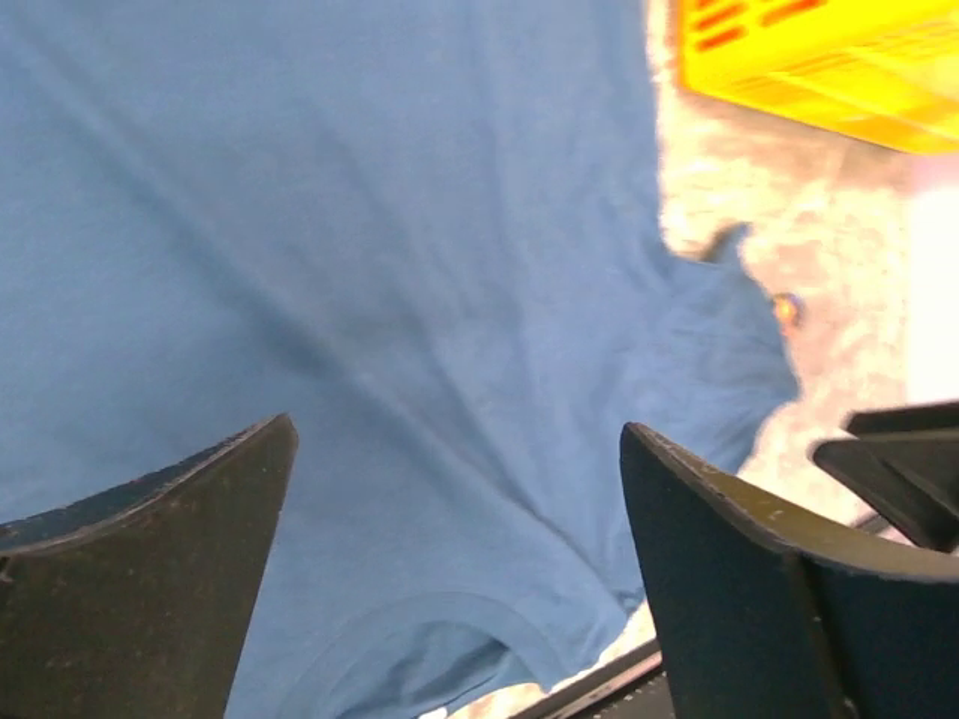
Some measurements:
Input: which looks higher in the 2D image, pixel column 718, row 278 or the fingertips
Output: Pixel column 718, row 278.
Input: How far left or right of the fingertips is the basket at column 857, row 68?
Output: 23.8 centimetres to the right.
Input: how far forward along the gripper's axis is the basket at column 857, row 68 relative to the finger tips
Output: Around 29.1 centimetres.
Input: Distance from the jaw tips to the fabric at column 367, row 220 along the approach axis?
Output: Around 16.1 centimetres.
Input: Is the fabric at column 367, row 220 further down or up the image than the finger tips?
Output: Up.
